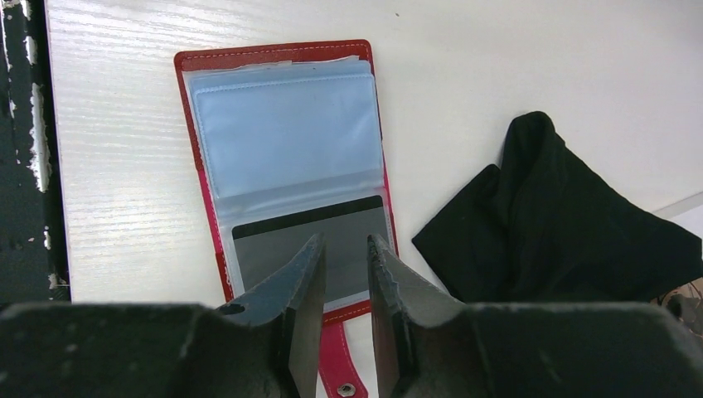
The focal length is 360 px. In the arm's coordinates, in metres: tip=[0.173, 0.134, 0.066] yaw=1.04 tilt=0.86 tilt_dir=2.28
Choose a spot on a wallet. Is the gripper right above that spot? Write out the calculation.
Wallet: at (279, 99)
Spot straight below the gripper: (314, 223)
Error right in the image ≈ -0.018 m
Error up in the image ≈ 0.065 m
Image right, in the arm's axes = (cos(yaw), sin(yaw)) = (cos(1.04), sin(1.04)) = (0.506, 0.862)
Image up, in the arm's axes = (-sin(yaw), cos(yaw)) = (-0.862, 0.506)
Move = error right × image right + error up × image up = -0.018 × (0.506, 0.862) + 0.065 × (-0.862, 0.506) = (-0.065, 0.017) m
Target = tip + move = (0.173, 0.134) + (-0.065, 0.017) = (0.108, 0.151) m
Length of the move = √((-0.065)² + 0.017²) = 0.067 m
Lined up (within 0.02 m)? 0.067 ≥ 0.02, so no
